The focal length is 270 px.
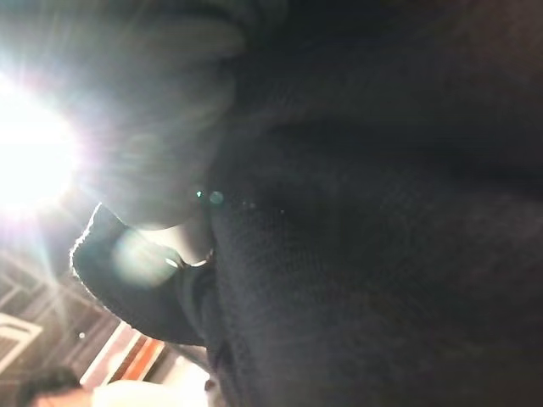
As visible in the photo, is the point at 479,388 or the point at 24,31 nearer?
the point at 24,31

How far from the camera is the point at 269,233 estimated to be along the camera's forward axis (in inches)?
2.46

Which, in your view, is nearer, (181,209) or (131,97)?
(131,97)

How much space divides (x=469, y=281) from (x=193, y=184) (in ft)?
0.264

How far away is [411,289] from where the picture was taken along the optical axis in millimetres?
61

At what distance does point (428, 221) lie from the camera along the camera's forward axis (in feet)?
0.199

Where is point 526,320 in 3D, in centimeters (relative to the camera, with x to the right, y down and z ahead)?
(6.9, 2.7, 6.9)

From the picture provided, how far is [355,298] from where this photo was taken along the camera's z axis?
2.39 inches

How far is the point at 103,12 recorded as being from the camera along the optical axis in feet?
0.182

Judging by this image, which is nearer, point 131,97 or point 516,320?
point 131,97

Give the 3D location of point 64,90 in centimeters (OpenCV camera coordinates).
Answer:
(-3.4, -2.2, 4.6)

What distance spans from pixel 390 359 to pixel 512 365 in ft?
0.121

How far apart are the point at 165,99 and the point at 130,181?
0.021 meters

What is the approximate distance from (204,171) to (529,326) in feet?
0.304

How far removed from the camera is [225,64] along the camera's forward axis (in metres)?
0.053

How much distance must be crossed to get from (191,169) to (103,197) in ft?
0.076

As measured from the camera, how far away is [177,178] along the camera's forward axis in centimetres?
6.5

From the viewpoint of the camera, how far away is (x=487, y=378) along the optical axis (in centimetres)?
6.7

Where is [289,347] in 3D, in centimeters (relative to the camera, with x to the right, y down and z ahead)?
(0.7, 3.2, 6.5)

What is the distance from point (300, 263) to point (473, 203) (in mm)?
41

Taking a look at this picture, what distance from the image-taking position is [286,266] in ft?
0.210
